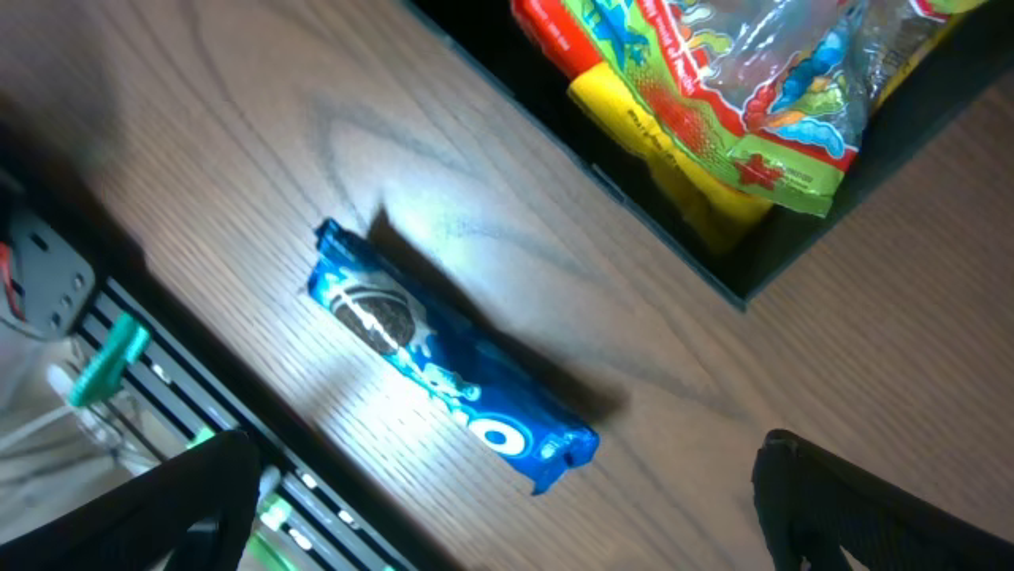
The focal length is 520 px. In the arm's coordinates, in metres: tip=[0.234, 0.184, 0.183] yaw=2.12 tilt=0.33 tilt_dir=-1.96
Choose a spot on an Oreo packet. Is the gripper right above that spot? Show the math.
Oreo packet: at (438, 349)
Where the gripper would land: (574, 288)
Offset right in the picture ≈ -0.067 m
Offset up in the picture ≈ -0.028 m
Picture right, in the arm's axes = (cos(yaw), sin(yaw)) = (cos(2.12), sin(2.12)) = (-0.522, 0.853)
Picture up, in the arm's axes = (-sin(yaw), cos(yaw)) = (-0.853, -0.522)
Move = offset right · picture right + offset up · picture up = -0.067 · (-0.522, 0.853) + (-0.028) · (-0.853, -0.522) = (0.059, -0.043) m
Goal = tip + move = (0.234, 0.184) + (0.059, -0.043) = (0.293, 0.141) m
Length of the move = √(0.059² + (-0.043)²) = 0.073 m
Lined up (within 0.02 m)? 0.073 ≥ 0.02, so no
